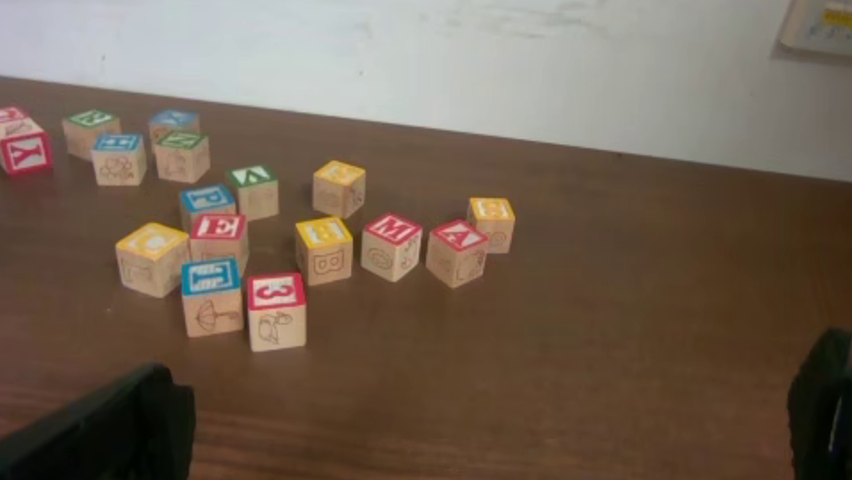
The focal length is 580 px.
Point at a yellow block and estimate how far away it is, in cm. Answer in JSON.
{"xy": [321, 232], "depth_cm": 38.2}
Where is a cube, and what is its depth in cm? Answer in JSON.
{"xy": [393, 234], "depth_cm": 39.2}
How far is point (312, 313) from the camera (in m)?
0.358
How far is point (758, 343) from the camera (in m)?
0.393
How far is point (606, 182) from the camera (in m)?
0.579
